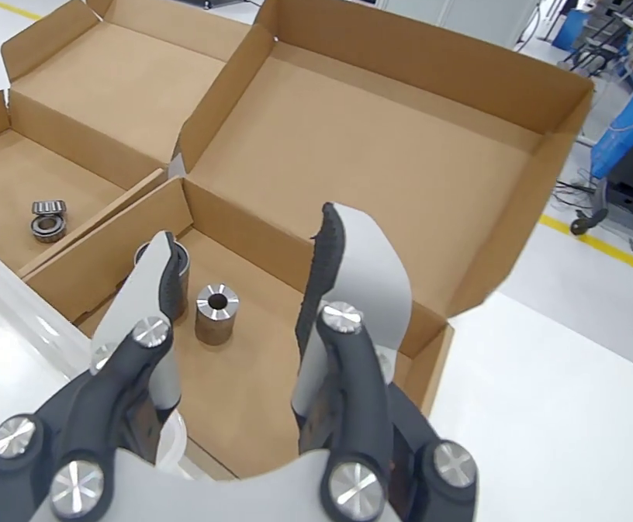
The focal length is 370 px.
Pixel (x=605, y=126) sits 2689 millimeters from the camera.
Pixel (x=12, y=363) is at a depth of 286 millimeters.
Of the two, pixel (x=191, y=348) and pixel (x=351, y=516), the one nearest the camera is pixel (x=351, y=516).
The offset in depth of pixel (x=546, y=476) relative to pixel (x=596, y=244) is -1370 millimeters.
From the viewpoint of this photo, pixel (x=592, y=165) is 2133 millimeters away.
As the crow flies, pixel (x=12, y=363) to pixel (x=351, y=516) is 363 millimeters.
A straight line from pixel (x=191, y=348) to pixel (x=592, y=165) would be 2439 millimeters long.
